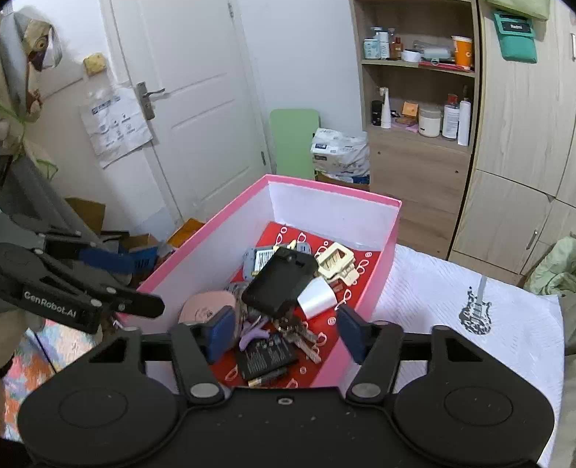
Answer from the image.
the point at (296, 180) distance from viewpoint: 0.38 m
the point at (183, 261)–the point at (296, 180) distance: 0.18 m
direct distance the point at (347, 270)–the point at (277, 141): 1.61 m
the point at (277, 141) distance from lens: 1.79 m
